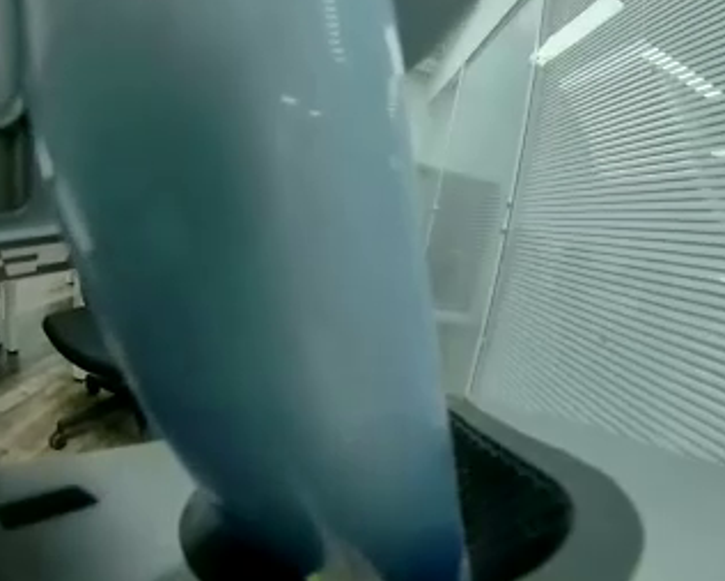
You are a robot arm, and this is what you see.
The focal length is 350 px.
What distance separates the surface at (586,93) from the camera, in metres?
Approx. 0.859 m
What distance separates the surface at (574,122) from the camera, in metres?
Approx. 0.920 m
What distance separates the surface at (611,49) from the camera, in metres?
Approx. 0.726 m
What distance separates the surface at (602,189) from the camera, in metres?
Approx. 0.793 m
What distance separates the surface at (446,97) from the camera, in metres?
Approx. 2.615 m
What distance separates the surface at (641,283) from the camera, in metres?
Approx. 0.648 m
